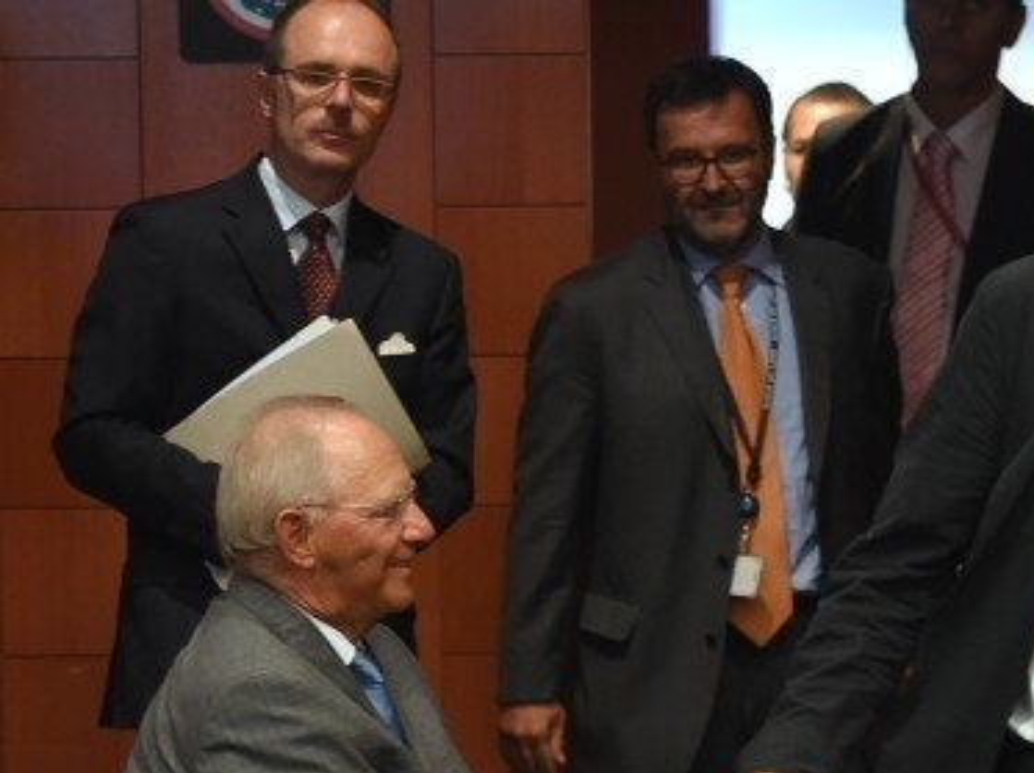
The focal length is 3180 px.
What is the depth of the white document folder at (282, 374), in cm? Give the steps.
Endpoints: (164, 434), (426, 444)
Actual size: about 35.4 cm
Size in pixels = sqrt((426 - 164)^2 + (444 - 434)^2) = 262 px
Distance from the camera = focal length * actual size / size in pixels = 3180 * 35.4 / 262 = 429.7 cm
